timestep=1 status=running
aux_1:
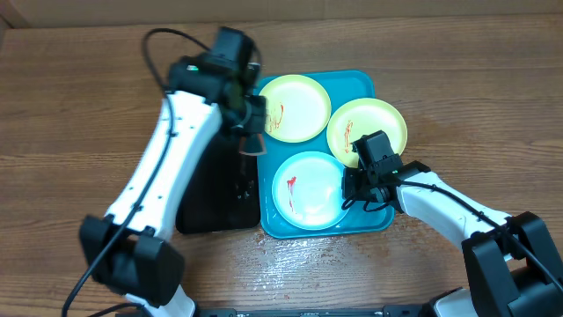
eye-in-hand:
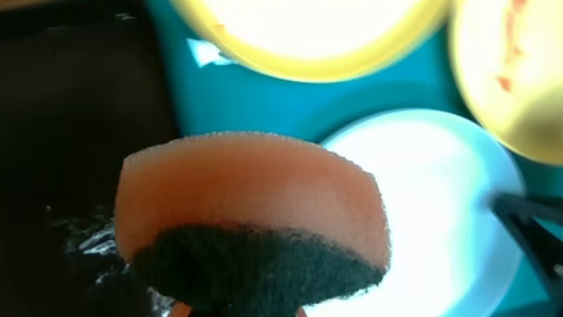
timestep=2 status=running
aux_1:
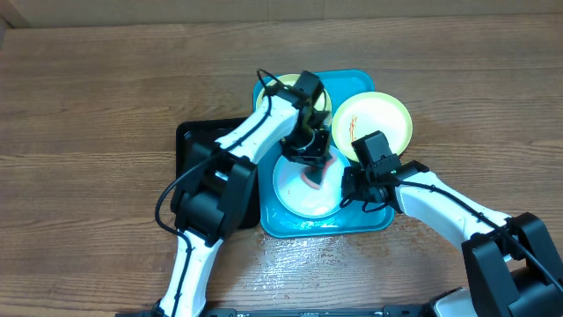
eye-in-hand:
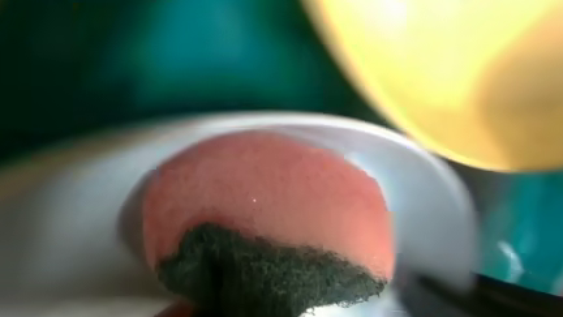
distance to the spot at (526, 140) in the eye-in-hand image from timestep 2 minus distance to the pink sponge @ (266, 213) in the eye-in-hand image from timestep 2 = 37 millimeters
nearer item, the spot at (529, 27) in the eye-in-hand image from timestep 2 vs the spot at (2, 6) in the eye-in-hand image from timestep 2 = the spot at (2, 6) in the eye-in-hand image from timestep 2
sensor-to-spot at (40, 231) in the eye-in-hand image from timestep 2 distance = 80 millimeters
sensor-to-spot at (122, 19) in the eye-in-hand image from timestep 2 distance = 71 millimeters
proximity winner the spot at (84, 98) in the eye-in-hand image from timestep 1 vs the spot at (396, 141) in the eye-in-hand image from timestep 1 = the spot at (84, 98) in the eye-in-hand image from timestep 1
